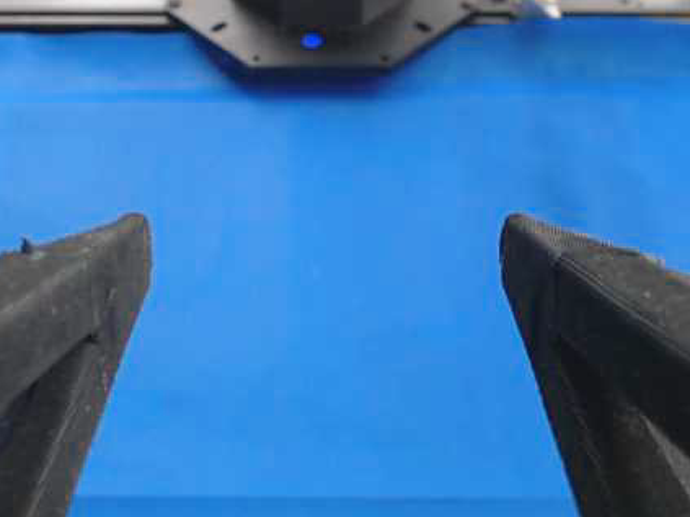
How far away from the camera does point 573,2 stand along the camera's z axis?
70.1cm

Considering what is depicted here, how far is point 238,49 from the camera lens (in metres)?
0.626

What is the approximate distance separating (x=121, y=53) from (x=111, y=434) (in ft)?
0.877

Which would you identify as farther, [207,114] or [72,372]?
[207,114]

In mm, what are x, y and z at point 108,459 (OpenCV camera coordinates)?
(-109, 92, 479)

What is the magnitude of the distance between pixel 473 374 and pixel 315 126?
0.621ft

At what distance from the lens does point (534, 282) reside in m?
0.148

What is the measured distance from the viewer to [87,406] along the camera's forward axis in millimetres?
140

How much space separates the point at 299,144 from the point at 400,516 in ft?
0.776

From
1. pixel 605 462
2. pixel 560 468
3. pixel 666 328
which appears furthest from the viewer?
pixel 560 468

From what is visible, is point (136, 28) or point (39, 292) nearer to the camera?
point (39, 292)

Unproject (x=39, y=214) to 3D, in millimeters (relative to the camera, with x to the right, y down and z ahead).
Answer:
(-170, -24, 574)

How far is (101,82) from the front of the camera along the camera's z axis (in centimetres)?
63.8

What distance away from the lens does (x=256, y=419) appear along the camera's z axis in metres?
0.495

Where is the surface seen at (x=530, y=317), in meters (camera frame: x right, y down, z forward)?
(0.027, 0.008, 0.152)

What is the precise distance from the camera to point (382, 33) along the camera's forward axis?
2.095 ft

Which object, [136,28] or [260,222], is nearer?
[260,222]

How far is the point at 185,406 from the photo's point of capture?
49.8 cm

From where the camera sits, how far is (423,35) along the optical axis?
0.638m

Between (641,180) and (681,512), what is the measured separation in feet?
1.626

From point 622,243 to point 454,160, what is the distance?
10.6 cm

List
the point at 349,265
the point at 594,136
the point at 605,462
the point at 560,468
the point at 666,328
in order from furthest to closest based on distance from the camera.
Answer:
the point at 594,136
the point at 349,265
the point at 560,468
the point at 605,462
the point at 666,328

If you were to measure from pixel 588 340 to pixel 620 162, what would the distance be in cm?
50.3
